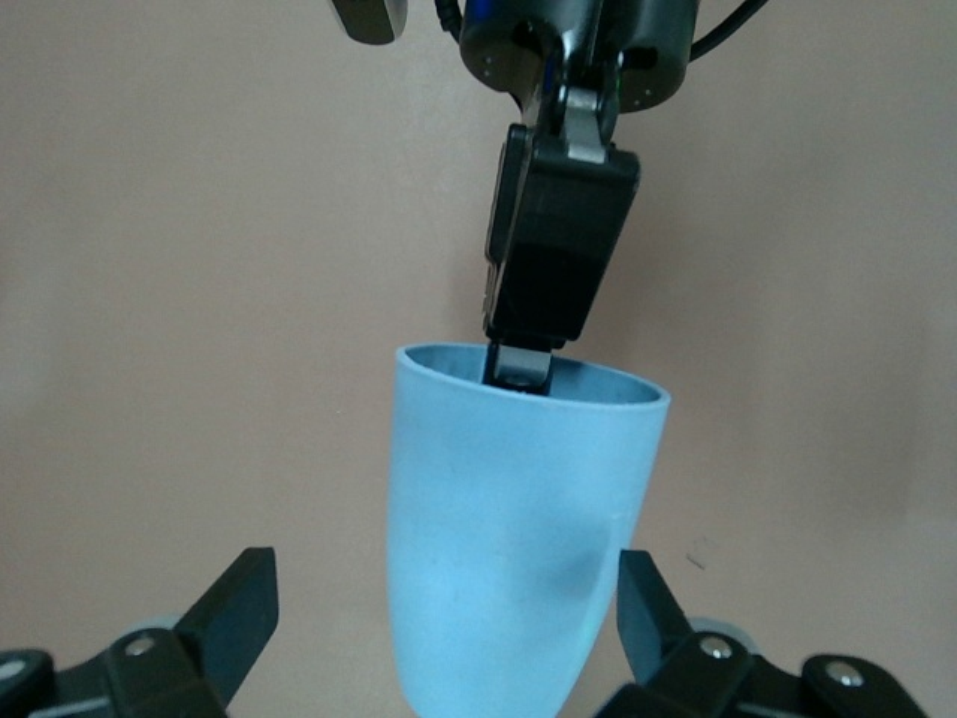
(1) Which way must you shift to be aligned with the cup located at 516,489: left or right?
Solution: Right
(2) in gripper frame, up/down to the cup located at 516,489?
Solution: Up 27mm
